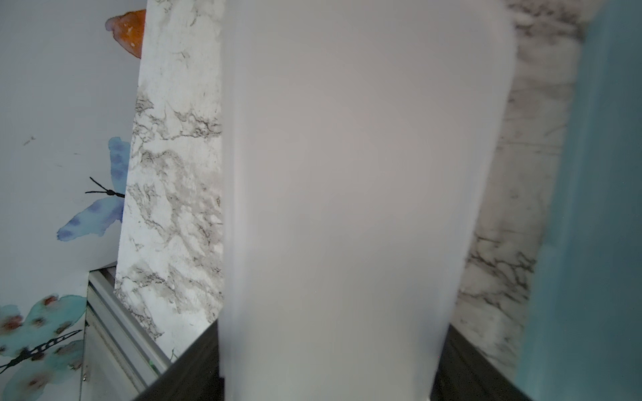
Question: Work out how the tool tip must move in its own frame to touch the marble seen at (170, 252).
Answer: left 15.8 cm, down 5.7 cm and forward 11.5 cm

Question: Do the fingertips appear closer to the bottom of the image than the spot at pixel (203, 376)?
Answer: no

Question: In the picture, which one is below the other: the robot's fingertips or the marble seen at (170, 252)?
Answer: the robot's fingertips

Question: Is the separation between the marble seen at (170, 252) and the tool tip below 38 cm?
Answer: yes

